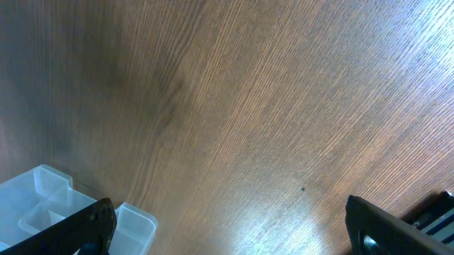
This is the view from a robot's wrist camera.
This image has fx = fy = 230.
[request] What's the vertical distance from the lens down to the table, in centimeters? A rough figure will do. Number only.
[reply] 24
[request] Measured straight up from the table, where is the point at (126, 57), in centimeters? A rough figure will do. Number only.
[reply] 0
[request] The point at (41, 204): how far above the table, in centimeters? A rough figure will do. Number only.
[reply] 5
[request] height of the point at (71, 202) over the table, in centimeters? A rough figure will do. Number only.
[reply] 2
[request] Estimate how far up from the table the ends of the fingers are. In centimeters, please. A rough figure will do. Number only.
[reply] 18
